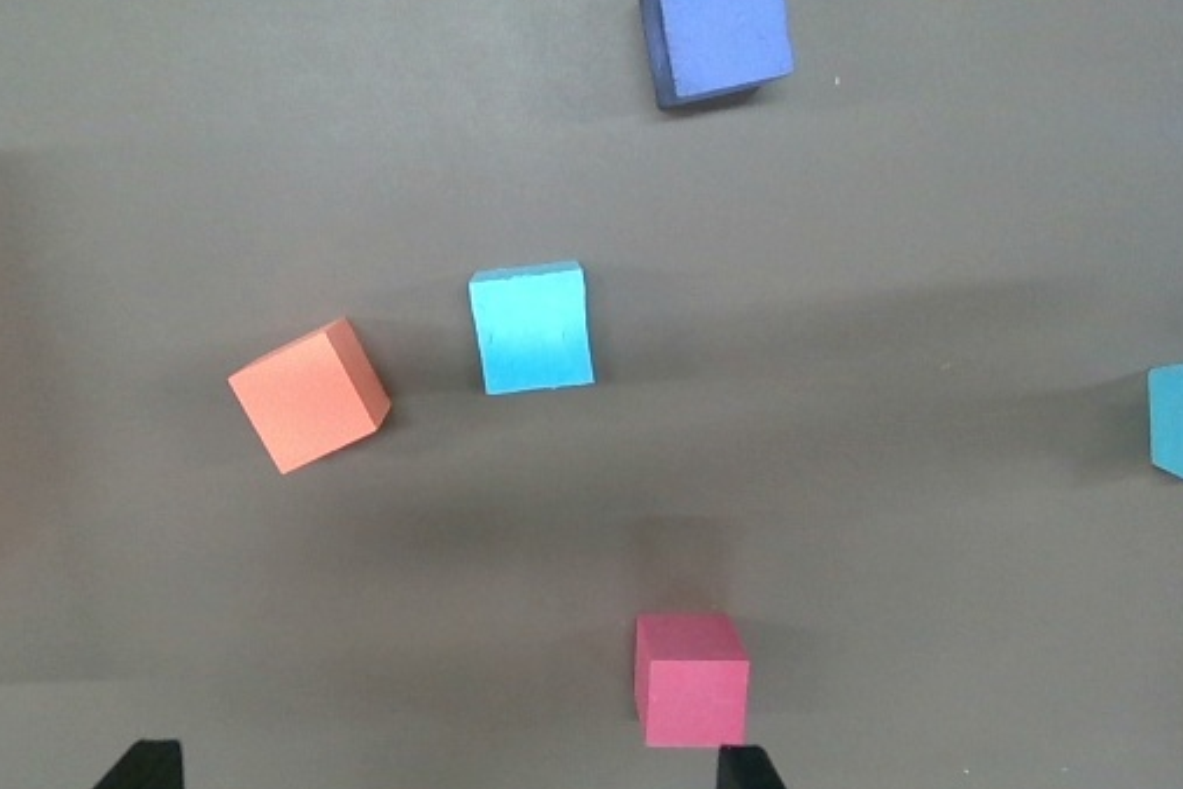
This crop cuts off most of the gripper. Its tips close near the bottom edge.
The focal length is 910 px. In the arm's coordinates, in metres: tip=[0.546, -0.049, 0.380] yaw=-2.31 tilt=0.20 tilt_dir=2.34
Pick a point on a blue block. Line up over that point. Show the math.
Blue block: pixel (528, 327)
Going straight down, the gripper lands at: (498, 362)
Error right in the image ≈ 0.016 m
Error up in the image ≈ 0.018 m
Image right, in the arm's axes = (cos(yaw), sin(yaw)) = (cos(-2.31), sin(-2.31)) = (-0.674, -0.739)
Image up, in the arm's axes = (-sin(yaw), cos(yaw)) = (0.739, -0.674)
Move = error right × image right + error up × image up = 0.016 × (-0.674, -0.739) + 0.018 × (0.739, -0.674) = (0.003, -0.024) m
Target = tip + move = (0.546, -0.049) + (0.003, -0.024) = (0.549, -0.073) m
Distance to move = √(0.003² + (-0.024)²) = 0.024 m
Lined up already (within 0.02 m)? 0.024 ≥ 0.02, so no
